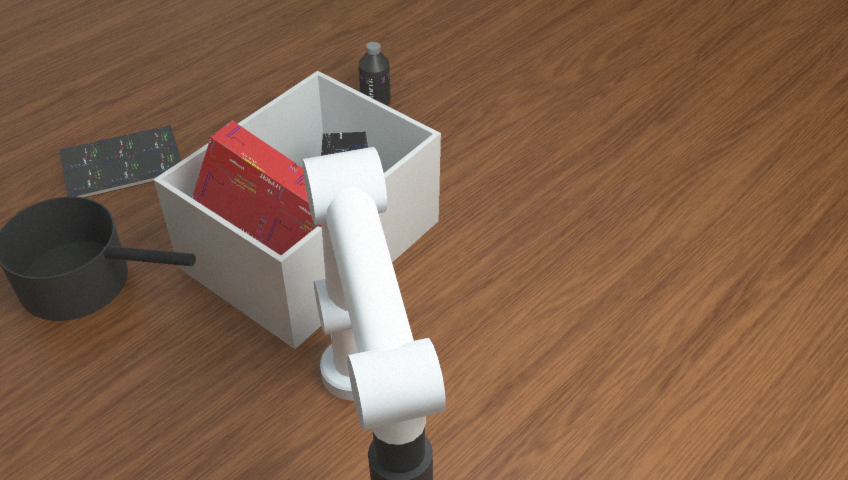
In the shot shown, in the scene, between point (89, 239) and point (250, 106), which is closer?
point (89, 239)

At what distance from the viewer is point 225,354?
5.001 feet

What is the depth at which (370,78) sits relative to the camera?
1.932m

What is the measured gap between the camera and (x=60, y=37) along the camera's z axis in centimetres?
218.4

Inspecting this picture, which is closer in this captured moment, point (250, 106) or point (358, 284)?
point (358, 284)

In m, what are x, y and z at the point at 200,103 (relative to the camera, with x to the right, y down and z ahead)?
(-0.500, -0.306, 2.006)

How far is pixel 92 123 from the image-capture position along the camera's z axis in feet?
6.412

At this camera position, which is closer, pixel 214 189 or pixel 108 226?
pixel 214 189

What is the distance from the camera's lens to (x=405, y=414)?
0.963 meters

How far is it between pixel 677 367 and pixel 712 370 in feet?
0.191

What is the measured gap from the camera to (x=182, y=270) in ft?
5.436

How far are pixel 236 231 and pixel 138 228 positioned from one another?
0.403 metres

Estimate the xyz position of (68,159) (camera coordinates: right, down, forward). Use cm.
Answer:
(-73.6, -16.7, 185.5)

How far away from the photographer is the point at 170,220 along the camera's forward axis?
5.111 feet

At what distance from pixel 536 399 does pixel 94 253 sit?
86.3 cm

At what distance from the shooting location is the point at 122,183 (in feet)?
5.922

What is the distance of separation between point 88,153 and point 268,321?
2.074 feet

